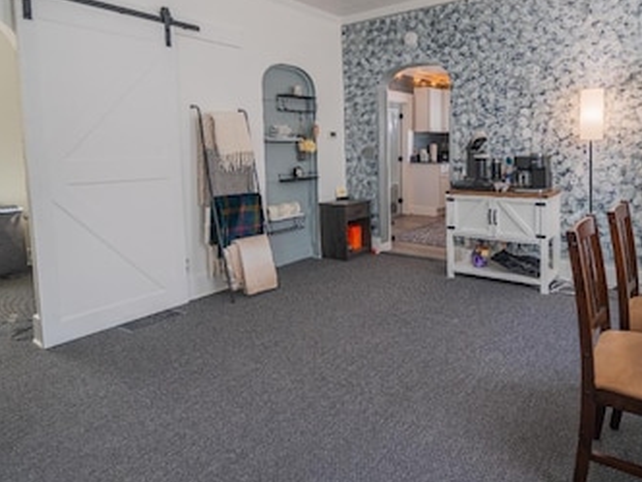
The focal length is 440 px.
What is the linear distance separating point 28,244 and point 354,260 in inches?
133

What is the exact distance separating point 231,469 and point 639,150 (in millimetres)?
3630

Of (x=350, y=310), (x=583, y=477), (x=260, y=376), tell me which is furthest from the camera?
(x=350, y=310)

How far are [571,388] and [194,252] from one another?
10.4 ft

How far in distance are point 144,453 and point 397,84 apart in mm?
6256

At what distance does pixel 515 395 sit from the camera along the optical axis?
7.16 feet

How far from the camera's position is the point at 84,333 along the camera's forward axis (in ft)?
11.7

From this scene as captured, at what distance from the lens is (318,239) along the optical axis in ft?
17.4

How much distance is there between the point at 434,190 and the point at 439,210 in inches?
14.0

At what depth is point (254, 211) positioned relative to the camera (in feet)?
14.0

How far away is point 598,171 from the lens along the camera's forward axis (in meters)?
3.44

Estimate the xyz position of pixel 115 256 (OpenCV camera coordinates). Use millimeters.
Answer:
(-1422, 68, 3673)

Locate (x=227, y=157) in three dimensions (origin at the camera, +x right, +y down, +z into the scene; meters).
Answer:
(-0.74, -0.76, 4.02)

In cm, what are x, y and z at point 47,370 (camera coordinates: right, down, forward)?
(-151, 71, 309)

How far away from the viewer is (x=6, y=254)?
5133mm

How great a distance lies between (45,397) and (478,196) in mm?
3238

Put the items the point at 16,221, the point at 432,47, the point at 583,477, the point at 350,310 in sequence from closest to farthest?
the point at 583,477
the point at 350,310
the point at 432,47
the point at 16,221

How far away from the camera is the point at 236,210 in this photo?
163 inches

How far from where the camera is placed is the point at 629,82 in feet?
10.2

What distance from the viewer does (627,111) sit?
10.4 feet

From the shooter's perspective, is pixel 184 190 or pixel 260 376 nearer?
pixel 260 376

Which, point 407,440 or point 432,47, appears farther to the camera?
point 432,47

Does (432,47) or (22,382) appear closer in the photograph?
(22,382)
